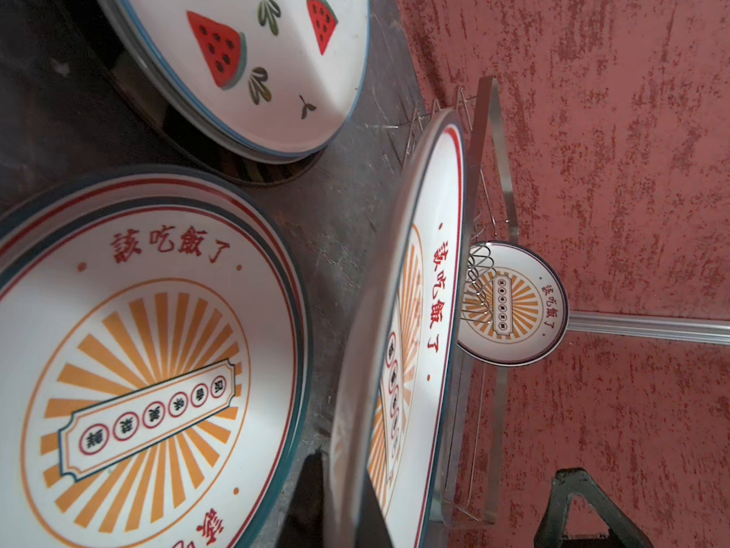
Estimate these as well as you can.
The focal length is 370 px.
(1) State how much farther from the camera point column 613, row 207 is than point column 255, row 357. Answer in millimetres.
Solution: Around 426 mm.
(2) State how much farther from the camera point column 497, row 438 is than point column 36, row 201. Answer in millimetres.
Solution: Around 756 mm.
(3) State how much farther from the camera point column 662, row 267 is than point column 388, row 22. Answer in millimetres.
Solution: Around 299 mm.
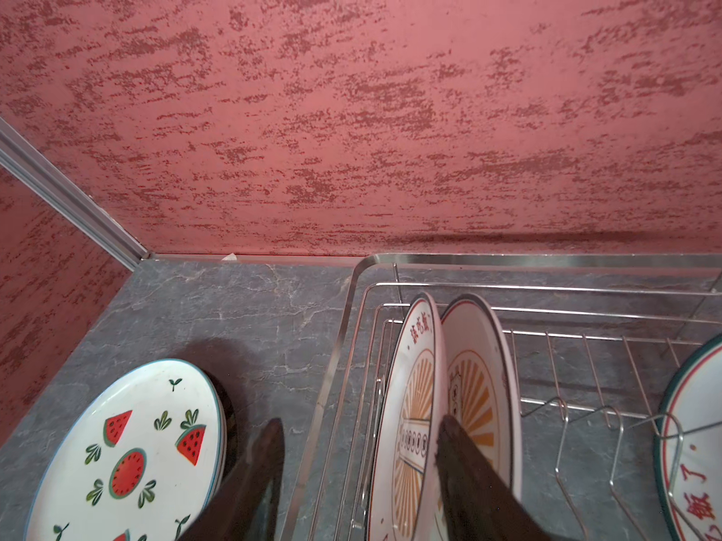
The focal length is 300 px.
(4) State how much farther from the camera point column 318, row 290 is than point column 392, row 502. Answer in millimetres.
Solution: Around 208 mm.
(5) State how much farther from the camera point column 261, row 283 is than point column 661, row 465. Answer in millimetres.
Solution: Around 234 mm.
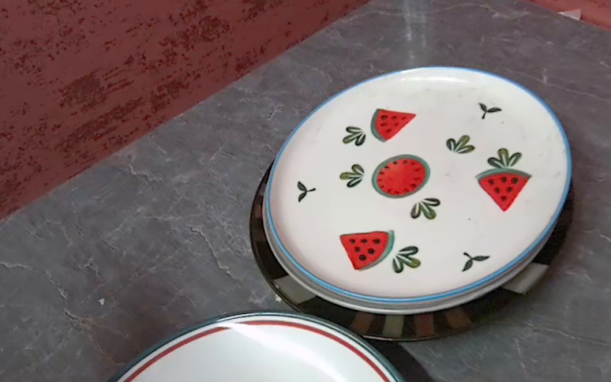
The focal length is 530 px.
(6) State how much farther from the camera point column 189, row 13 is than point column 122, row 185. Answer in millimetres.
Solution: Around 86 mm.
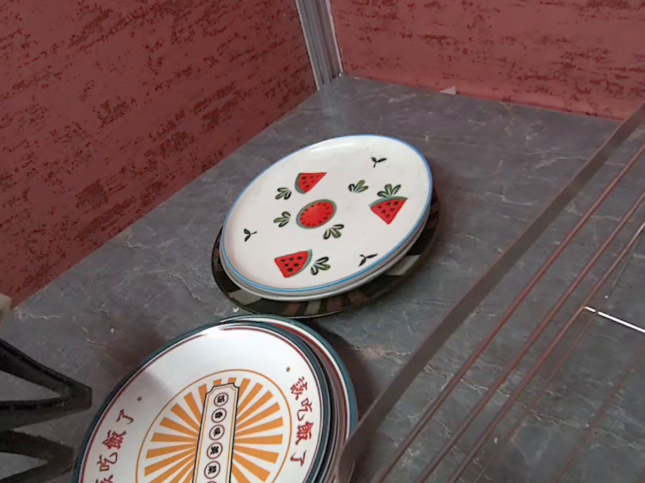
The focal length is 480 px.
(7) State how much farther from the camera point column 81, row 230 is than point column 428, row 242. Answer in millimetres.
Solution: Around 226 mm.
